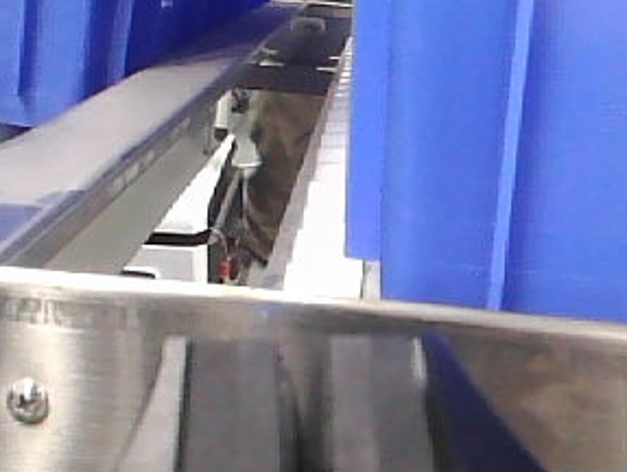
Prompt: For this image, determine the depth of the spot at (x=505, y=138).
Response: 22.5 centimeters

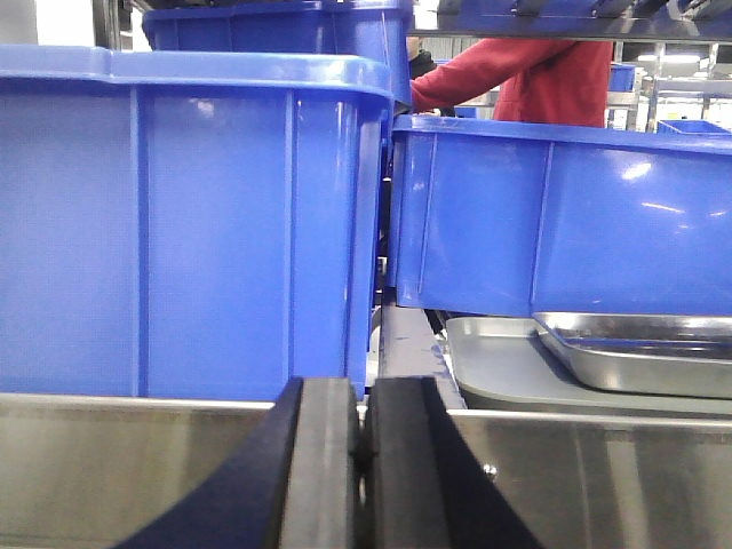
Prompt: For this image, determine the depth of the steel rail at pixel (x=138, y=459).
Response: 25.9 centimeters

